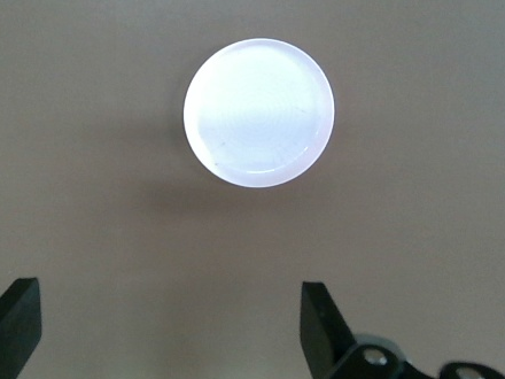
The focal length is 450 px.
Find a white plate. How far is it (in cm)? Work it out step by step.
Location: (258, 108)
Edge pixels: (184, 113), (333, 113)
Size in the image = 333 - 184 = 149 px
Physical size: about 18.4 cm
Distance from the camera = focal length * physical size / size in the image = 450 * 18.4 / 149 = 55.6 cm
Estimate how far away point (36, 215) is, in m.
0.58
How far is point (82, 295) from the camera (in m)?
0.60
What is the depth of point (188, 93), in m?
0.54
